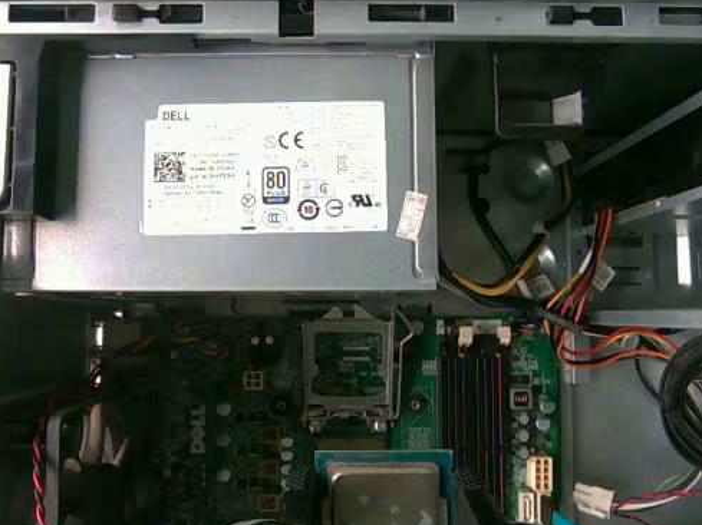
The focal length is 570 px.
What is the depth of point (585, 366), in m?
0.307
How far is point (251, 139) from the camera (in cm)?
18.3
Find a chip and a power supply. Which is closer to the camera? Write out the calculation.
Chip: at (382, 522), depth: about 15.0 cm
Power supply: at (230, 167), depth: about 18.2 cm
Depths: 15.0 < 18.2
Closer to the camera: chip
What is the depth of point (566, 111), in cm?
18.9
